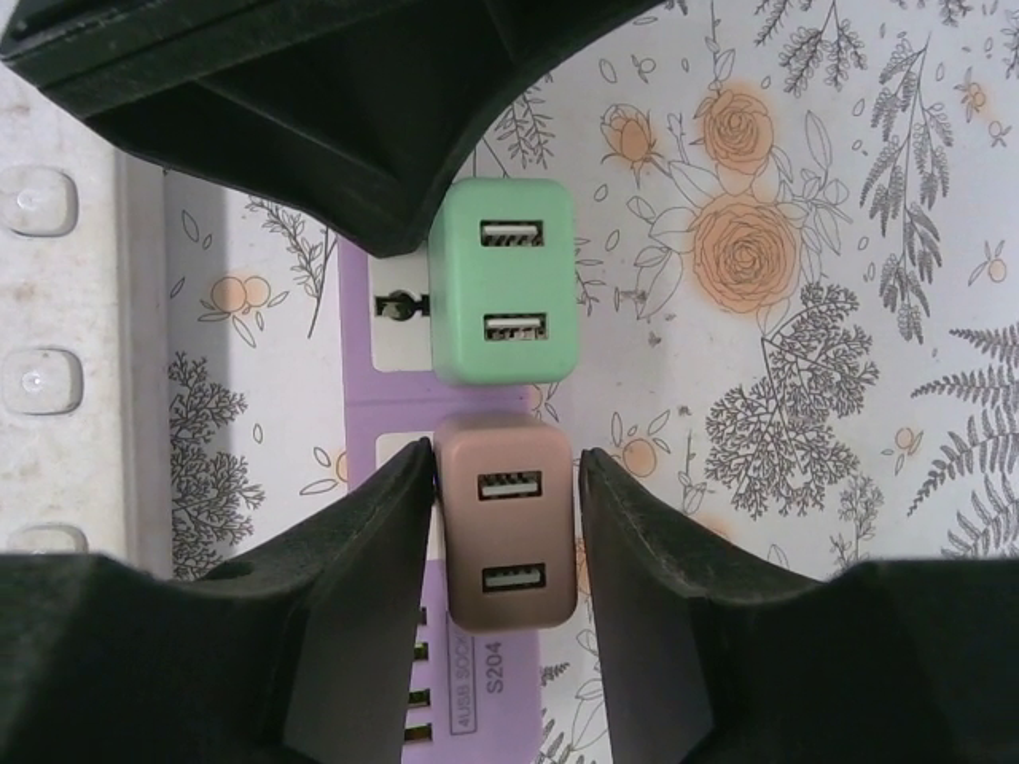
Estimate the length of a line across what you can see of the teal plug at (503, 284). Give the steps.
Actual span ≈ 3.9 cm
Opposite edges: (499, 181), (507, 384)
Span in the image = sqrt((507 - 499)^2 + (384 - 181)^2) = 203 px
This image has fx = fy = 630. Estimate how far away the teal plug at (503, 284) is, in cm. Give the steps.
Depth = focal length * actual span / span in the image = 630 * 3.9 / 203 = 12.1 cm
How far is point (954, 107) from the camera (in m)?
0.23
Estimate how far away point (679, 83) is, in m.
0.21
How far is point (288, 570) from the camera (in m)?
0.07
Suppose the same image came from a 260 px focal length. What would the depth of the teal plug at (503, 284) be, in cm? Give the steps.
Depth = focal length * actual span / span in the image = 260 * 3.9 / 203 = 5.0 cm
